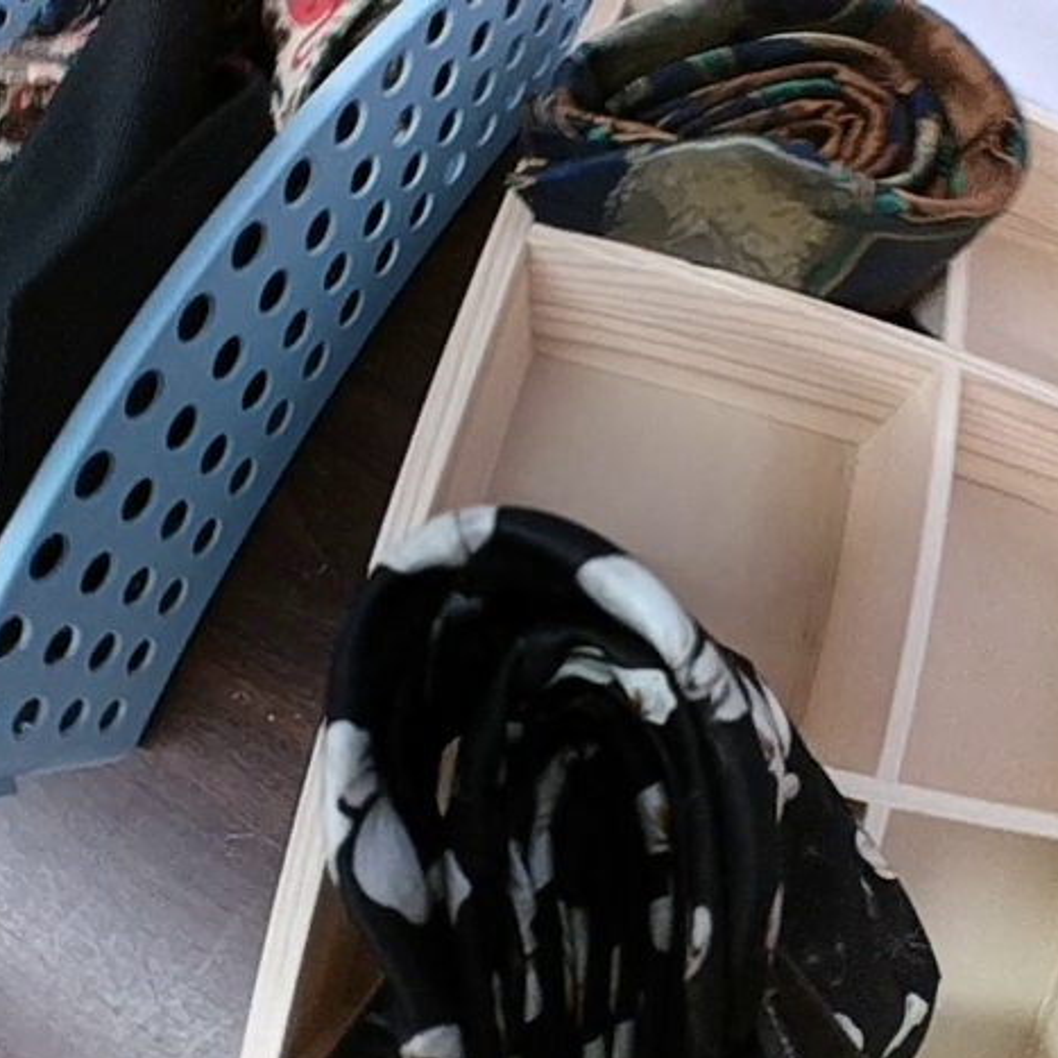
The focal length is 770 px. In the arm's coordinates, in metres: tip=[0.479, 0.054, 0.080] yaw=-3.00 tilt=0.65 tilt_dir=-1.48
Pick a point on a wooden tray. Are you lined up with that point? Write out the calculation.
Wooden tray: pixel (993, 549)
Going straight down, the gripper lands at: (591, 953)
Offset right in the image ≈ 0.105 m
Offset up in the image ≈ 0.068 m
Image right, in the arm's axes = (cos(yaw), sin(yaw)) = (cos(-3.00), sin(-3.00)) = (-0.990, -0.141)
Image up, in the arm's axes = (-sin(yaw), cos(yaw)) = (0.141, -0.990)
Move = offset right × image right + offset up × image up = 0.105 × (-0.990, -0.141) + 0.068 × (0.141, -0.990) = (-0.094, -0.082) m
New position = tip + move = (0.479, 0.054) + (-0.094, -0.082) = (0.385, -0.028) m
Distance to move = √((-0.094)² + (-0.082)²) = 0.125 m
Lined up (within 0.02 m)? 0.125 ≥ 0.02, so no
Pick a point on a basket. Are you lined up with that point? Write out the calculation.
Basket: pixel (118, 544)
Going straight down, the gripper lands at: (591, 953)
Offset right in the image ≈ -0.080 m
Offset up in the image ≈ 0.060 m
Image right, in the arm's axes = (cos(yaw), sin(yaw)) = (cos(-3.00), sin(-3.00)) = (-0.990, -0.141)
Image up, in the arm's axes = (-sin(yaw), cos(yaw)) = (0.141, -0.990)
Move = offset right × image right + offset up × image up = -0.080 × (-0.990, -0.141) + 0.060 × (0.141, -0.990) = (0.088, -0.048) m
New position = tip + move = (0.479, 0.054) + (0.088, -0.048) = (0.567, 0.006) m
Distance to move = √(0.088² + (-0.048)²) = 0.100 m
Lined up (within 0.02 m)? 0.100 ≥ 0.02, so no
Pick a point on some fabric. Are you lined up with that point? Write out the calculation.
Fabric: pixel (746, 152)
Going straight down, the gripper lands at: (591, 953)
Offset right in the image ≈ 0.026 m
Offset up in the image ≈ 0.114 m
Image right, in the arm's axes = (cos(yaw), sin(yaw)) = (cos(-3.00), sin(-3.00)) = (-0.990, -0.141)
Image up, in the arm's axes = (-sin(yaw), cos(yaw)) = (0.141, -0.990)
Move = offset right × image right + offset up × image up = 0.026 × (-0.990, -0.141) + 0.114 × (0.141, -0.990) = (-0.010, -0.117) m
New position = tip + move = (0.479, 0.054) + (-0.010, -0.117) = (0.469, -0.063) m
Distance to move = √((-0.010)² + (-0.117)²) = 0.117 m
Lined up (within 0.02 m)? 0.117 ≥ 0.02, so no
